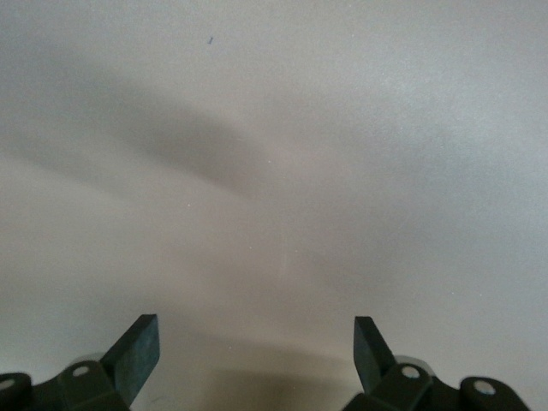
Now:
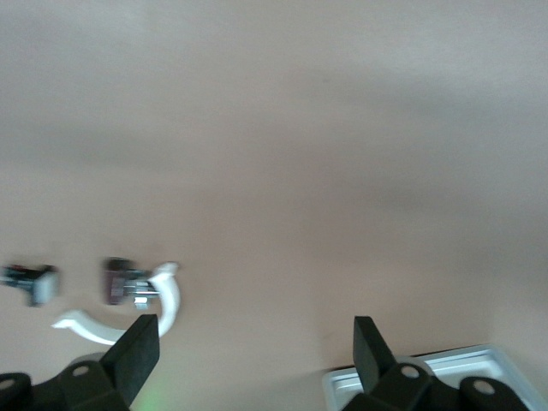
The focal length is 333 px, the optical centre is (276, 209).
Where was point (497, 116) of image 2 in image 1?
[448, 181]
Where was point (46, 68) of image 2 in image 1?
out of view
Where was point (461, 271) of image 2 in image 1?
[350, 362]
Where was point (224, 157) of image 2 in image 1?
[23, 110]
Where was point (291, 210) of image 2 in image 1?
[126, 224]
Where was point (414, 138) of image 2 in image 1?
[329, 175]
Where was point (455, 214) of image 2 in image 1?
[359, 293]
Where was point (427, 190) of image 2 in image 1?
[330, 252]
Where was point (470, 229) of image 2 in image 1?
[373, 317]
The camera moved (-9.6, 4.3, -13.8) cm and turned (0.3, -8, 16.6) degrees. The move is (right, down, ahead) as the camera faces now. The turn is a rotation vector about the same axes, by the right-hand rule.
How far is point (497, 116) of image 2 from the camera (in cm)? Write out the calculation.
In image 1: (448, 181)
Lens distortion: small
With the camera's turn undone = (448, 181) rotated by (-0.3, 8, -16.6) degrees = (494, 121)
Parallax in y = 121 - 116 = 5 px, too small to triangulate
Depth by eye ≈ 38.5 cm
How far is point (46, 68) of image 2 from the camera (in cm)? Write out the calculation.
In image 1: out of view, so can't triangulate
Depth by eye ≈ 34.6 cm
